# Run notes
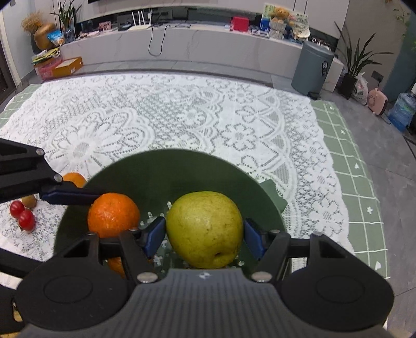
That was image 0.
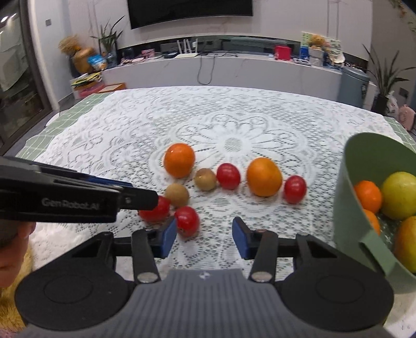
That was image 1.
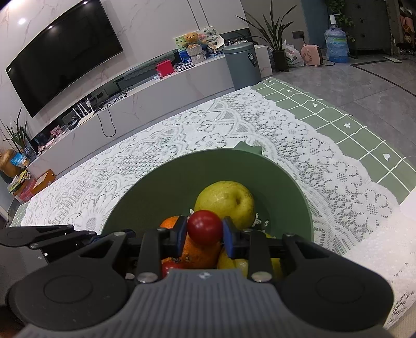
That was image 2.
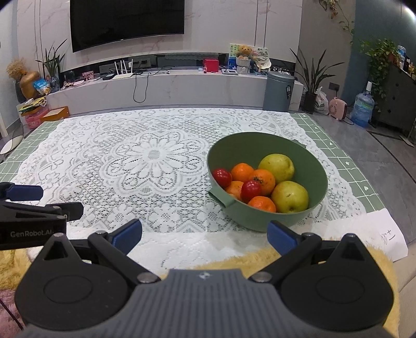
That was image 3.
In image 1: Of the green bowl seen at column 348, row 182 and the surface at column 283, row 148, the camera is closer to the green bowl seen at column 348, row 182.
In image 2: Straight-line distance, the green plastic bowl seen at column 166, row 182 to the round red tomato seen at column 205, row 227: 10.9 cm.
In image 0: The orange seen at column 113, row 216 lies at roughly 12.7 cm from the camera.
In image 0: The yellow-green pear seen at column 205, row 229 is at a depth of 11.9 cm.
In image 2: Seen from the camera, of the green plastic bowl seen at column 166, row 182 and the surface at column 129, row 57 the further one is the surface at column 129, row 57.
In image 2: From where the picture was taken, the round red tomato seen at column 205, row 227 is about 13.3 cm away.
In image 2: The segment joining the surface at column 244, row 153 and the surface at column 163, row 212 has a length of 11.8 cm.
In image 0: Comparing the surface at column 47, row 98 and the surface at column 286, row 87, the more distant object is the surface at column 286, row 87.
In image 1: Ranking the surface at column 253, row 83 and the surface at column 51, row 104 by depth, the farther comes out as the surface at column 51, row 104.
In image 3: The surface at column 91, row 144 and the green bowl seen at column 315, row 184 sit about 54.7 cm from each other.
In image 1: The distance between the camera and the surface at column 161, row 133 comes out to 34.7 cm.
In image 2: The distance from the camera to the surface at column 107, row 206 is 34.4 cm.
